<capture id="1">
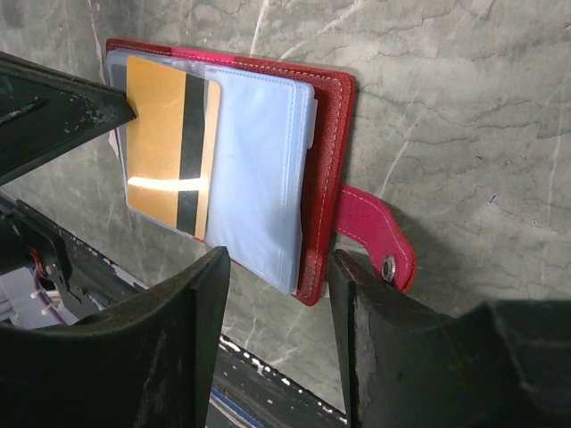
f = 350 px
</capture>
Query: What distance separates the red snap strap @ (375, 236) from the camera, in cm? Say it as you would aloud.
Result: thirteen centimetres
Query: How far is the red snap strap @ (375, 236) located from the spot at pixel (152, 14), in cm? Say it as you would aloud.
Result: sixteen centimetres
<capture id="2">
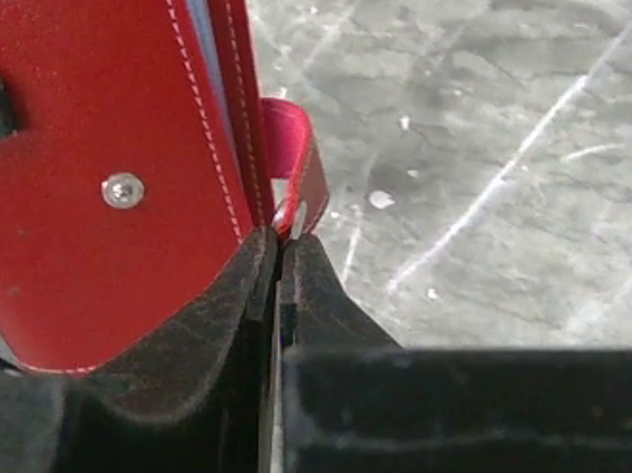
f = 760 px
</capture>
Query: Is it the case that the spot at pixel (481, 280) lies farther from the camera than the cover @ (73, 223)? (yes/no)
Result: yes
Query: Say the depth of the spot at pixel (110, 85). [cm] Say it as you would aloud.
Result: fifteen centimetres
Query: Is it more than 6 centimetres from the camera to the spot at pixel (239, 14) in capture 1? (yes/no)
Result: yes
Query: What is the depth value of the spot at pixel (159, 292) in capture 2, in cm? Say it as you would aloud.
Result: eighteen centimetres
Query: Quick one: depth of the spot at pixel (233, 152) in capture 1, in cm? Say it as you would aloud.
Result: sixteen centimetres
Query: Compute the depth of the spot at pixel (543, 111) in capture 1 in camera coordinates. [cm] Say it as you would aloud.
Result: ten centimetres
